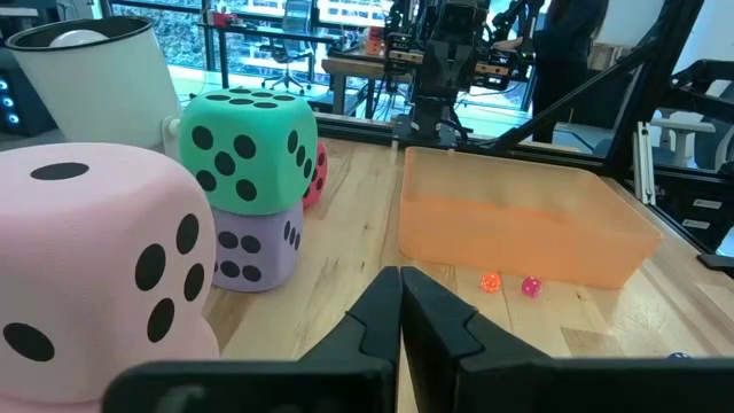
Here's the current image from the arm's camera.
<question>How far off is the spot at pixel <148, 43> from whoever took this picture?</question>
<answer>0.319 m</answer>
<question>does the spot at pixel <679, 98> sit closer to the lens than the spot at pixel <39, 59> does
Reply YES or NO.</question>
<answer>NO</answer>
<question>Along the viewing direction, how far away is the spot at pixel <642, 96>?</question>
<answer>0.623 m</answer>
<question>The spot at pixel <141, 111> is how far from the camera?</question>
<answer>0.326 m</answer>
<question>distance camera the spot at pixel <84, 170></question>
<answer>0.139 m</answer>
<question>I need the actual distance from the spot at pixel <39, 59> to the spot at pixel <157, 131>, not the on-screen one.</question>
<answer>0.093 m</answer>
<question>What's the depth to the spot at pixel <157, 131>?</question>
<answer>0.344 m</answer>
